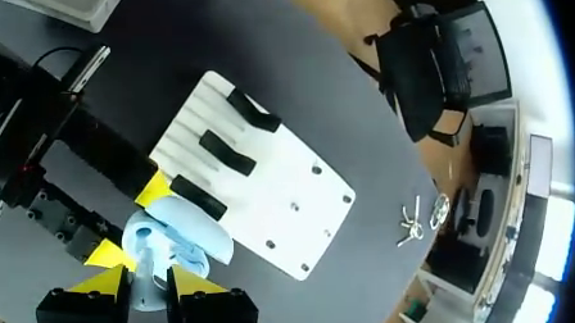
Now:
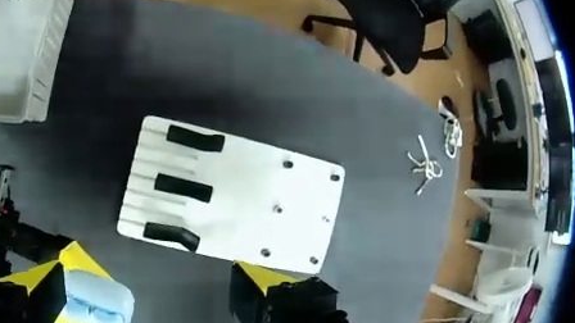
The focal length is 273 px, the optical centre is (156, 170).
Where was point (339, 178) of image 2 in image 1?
[349, 201]
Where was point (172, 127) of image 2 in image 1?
[235, 91]
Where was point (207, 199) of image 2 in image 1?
[246, 172]
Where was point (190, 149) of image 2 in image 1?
[241, 119]
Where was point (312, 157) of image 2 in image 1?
[336, 172]
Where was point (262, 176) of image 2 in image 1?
[293, 171]
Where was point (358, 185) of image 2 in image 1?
[359, 216]
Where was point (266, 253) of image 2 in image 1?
[271, 244]
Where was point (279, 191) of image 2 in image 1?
[301, 191]
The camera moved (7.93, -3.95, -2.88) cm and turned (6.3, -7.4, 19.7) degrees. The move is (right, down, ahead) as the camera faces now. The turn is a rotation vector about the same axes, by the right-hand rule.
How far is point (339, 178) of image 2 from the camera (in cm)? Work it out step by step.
Match in image 1: (349, 201)
Lens distortion: too large to triangulate
Depth ~ 32.3 cm
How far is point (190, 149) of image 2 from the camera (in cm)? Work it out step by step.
Match in image 1: (241, 119)
Lens distortion: small
Without the rotation = (241, 119) rotated by (-6.3, 7.4, -19.7) degrees = (261, 115)
Disparity in x = 261 - 190 = 71 px
Pixels from centre = 261 - 156 = 105 px
Depth = (focal length * move right - pixels from centre * move ahead) / disparity = (273 * 7.93 - 105 * (-2.88)) / 71 = (2164.89 - (-302.4)) / 71 = 2467.29 / 71 = 34.8 cm
